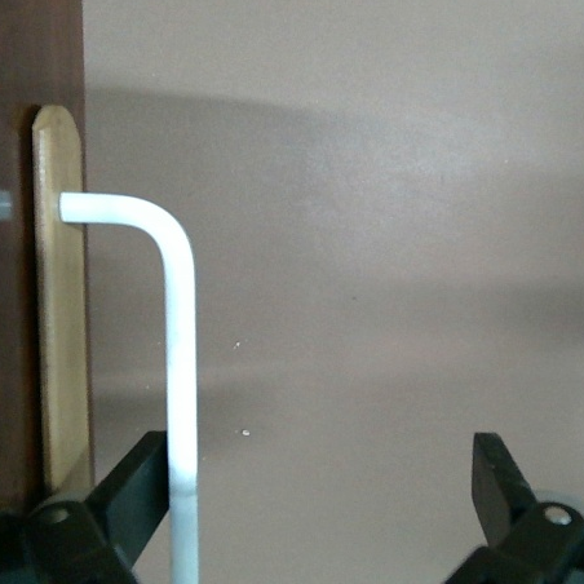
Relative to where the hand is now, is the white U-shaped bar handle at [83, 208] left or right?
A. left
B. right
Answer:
A
